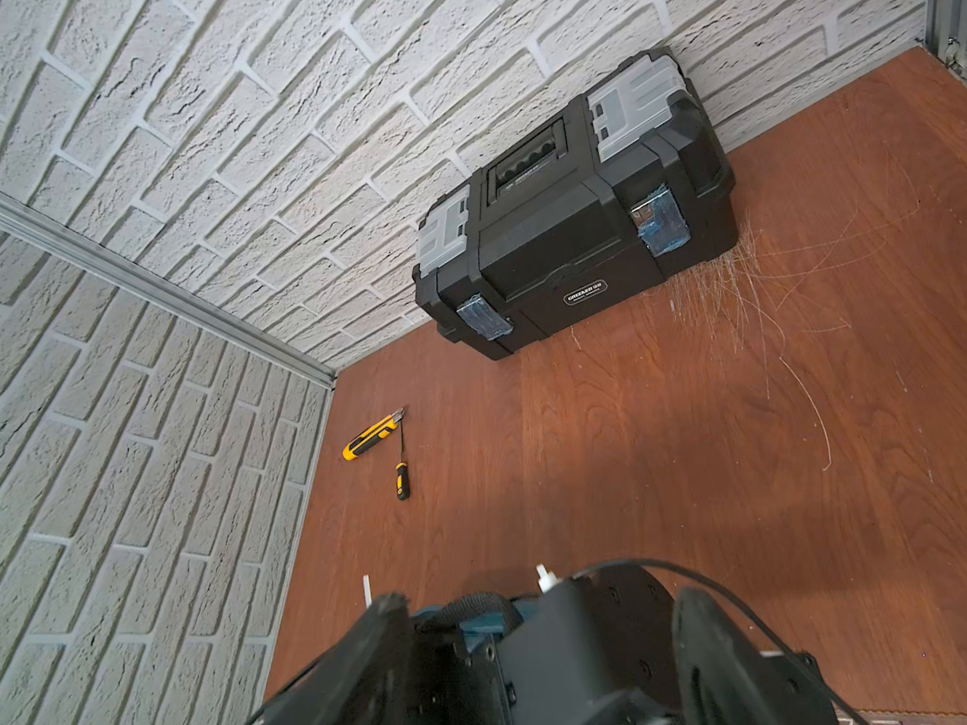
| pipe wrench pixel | Not found. |
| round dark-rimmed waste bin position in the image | Not in the image. |
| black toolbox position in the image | (574,213) |
